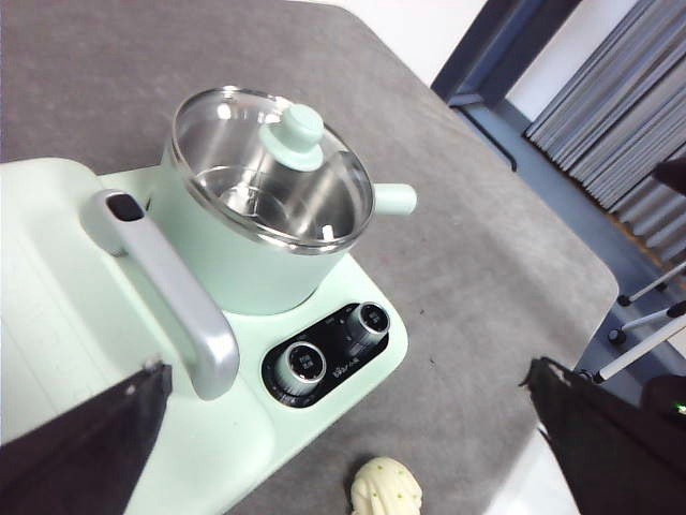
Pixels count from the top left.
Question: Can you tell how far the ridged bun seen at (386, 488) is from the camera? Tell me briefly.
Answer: Depth: 0.370 meters.

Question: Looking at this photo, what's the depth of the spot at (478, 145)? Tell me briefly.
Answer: Close to 0.939 meters.

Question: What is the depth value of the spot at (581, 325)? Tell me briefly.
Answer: 0.709 meters from the camera.

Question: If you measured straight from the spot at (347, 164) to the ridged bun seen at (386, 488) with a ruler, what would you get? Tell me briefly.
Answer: My estimate is 0.256 meters.

